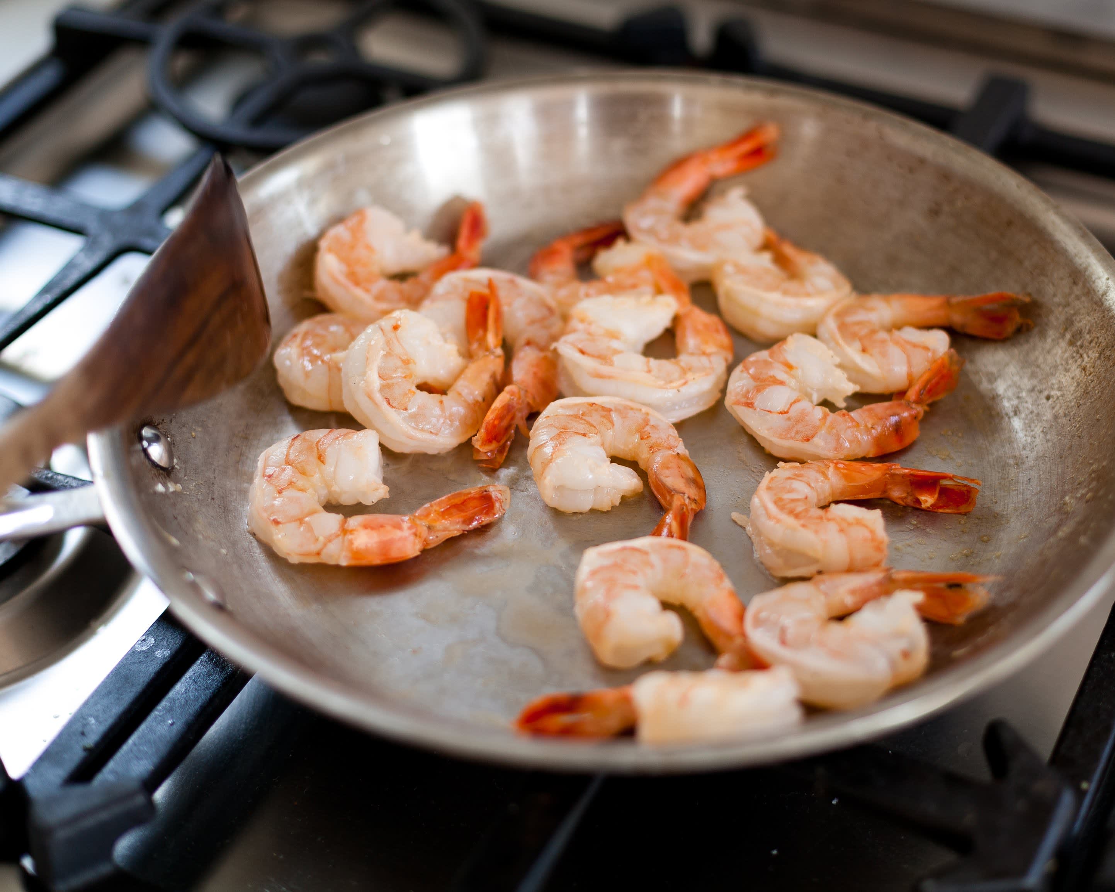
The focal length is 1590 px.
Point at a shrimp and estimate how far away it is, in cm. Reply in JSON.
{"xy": [673, 707], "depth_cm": 38.5}
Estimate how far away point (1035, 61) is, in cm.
65.3
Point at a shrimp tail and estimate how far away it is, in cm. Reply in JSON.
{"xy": [718, 163], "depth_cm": 57.0}
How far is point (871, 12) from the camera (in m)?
0.674
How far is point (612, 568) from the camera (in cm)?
42.4
